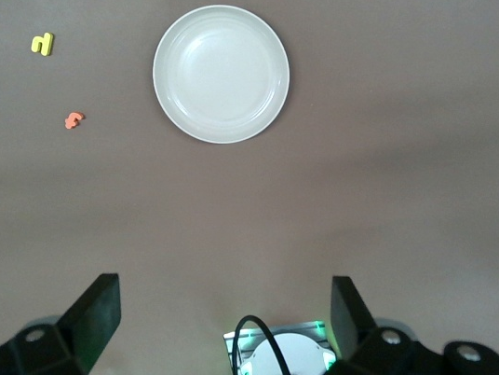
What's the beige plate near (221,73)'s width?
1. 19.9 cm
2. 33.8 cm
1
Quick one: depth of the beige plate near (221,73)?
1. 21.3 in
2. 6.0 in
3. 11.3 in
1
